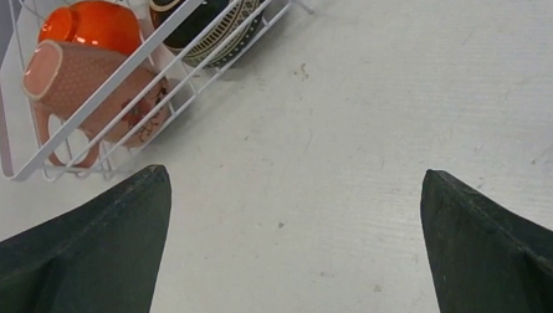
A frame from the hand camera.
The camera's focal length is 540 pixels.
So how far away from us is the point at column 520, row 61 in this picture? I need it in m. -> roughly 0.343 m
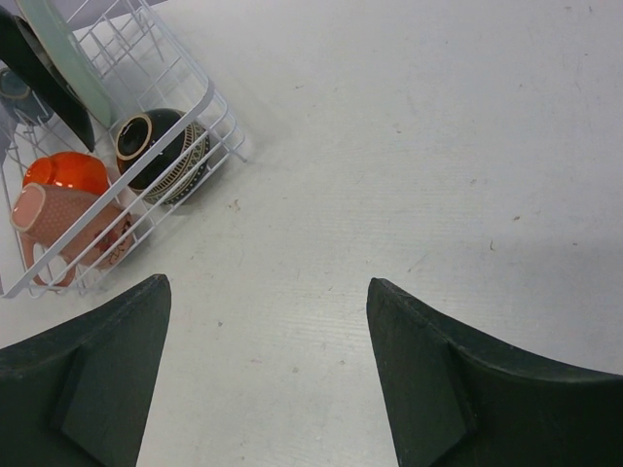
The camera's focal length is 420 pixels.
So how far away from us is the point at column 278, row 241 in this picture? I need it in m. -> roughly 0.420 m
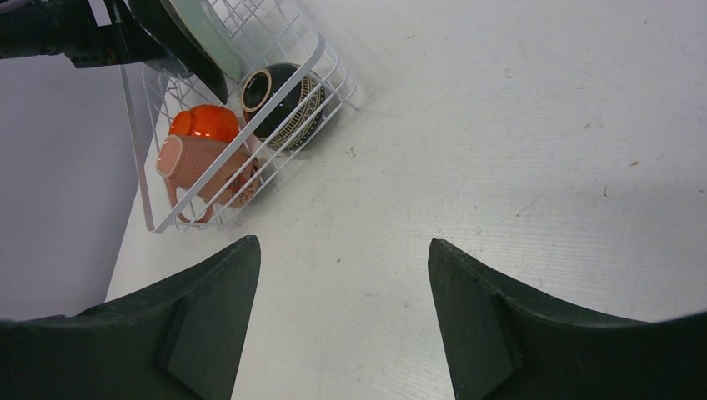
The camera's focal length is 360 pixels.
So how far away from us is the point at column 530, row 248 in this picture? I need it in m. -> roughly 0.296 m
